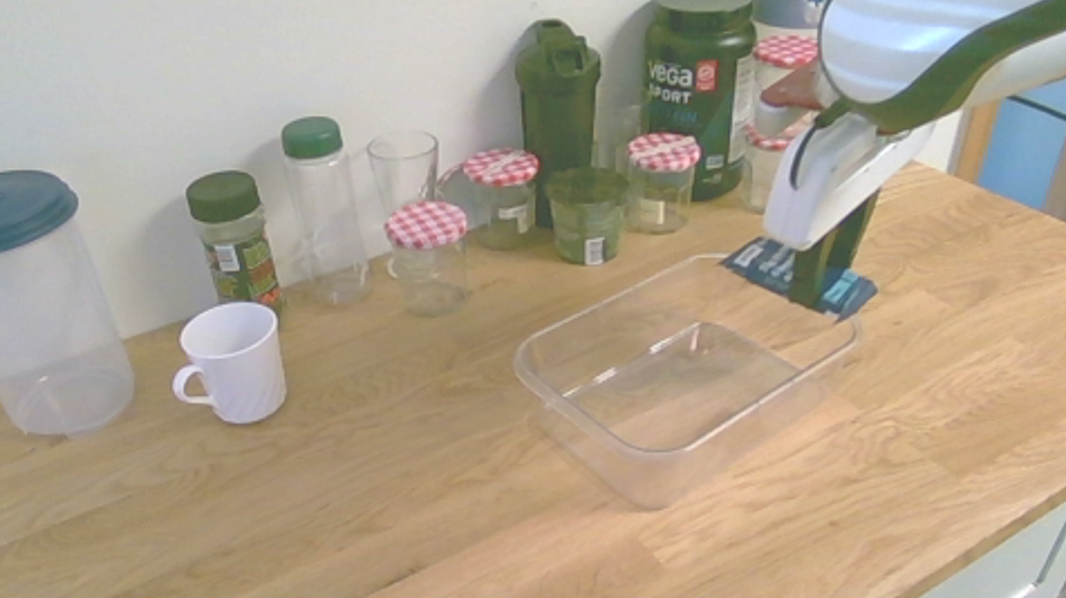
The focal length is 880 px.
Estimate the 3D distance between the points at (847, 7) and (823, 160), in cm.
13.4
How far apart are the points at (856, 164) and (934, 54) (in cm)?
19.1
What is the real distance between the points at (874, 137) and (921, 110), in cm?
15.9
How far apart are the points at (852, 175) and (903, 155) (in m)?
0.091
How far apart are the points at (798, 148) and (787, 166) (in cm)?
2.3
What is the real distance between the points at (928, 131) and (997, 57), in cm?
28.9
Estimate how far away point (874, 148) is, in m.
0.625
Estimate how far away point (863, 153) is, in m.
0.613
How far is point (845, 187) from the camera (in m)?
0.612
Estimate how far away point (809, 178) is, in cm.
58.4
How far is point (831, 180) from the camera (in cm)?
58.6
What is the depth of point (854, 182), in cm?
62.1
